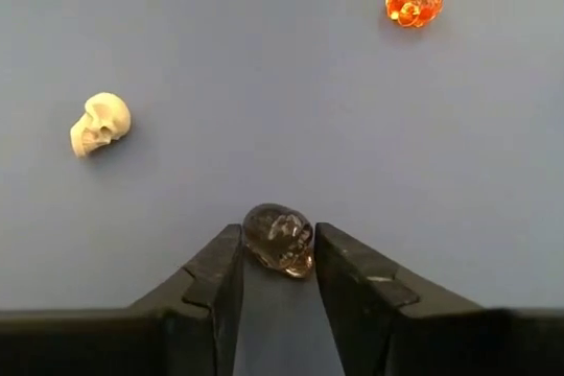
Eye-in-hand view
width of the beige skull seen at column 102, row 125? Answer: About 2.1 centimeters.
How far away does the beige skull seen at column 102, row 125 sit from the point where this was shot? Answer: About 11.7 centimeters.
